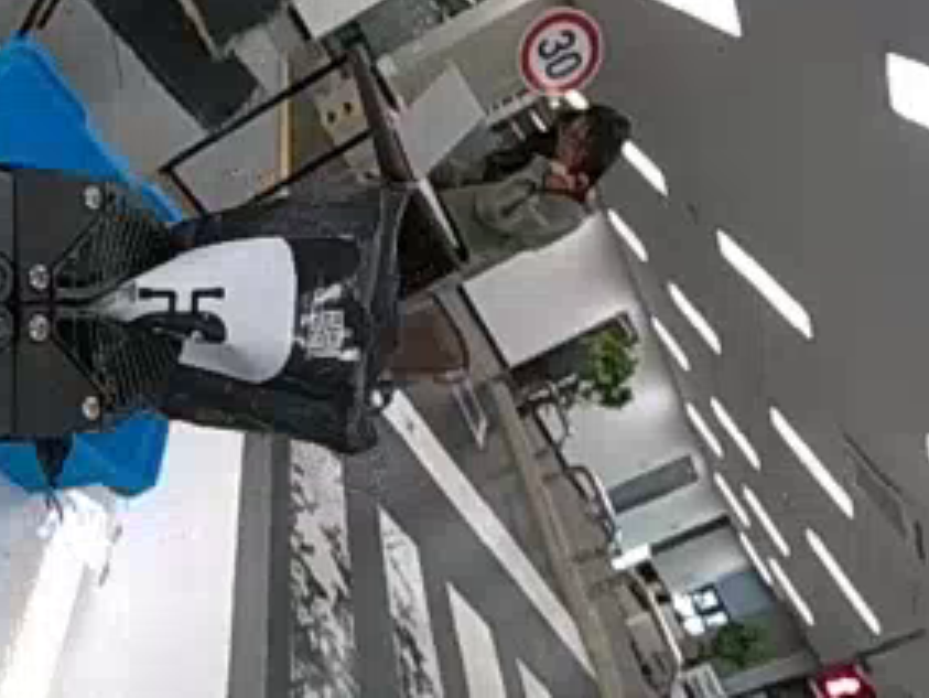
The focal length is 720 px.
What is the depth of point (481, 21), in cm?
597.7
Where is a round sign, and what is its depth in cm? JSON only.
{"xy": [560, 51], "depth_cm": 358.0}
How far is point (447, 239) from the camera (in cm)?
198.6
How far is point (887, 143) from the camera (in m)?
3.031
